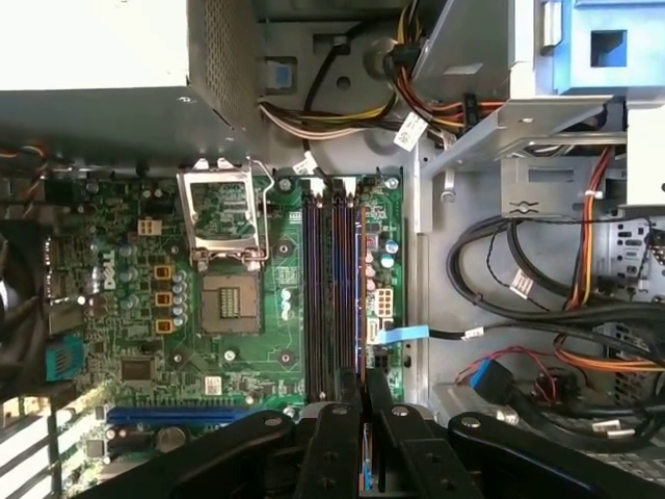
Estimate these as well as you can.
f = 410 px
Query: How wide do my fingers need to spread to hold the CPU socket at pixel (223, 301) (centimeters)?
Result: 4.0 centimeters
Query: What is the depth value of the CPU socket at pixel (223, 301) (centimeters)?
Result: 28.1 centimeters
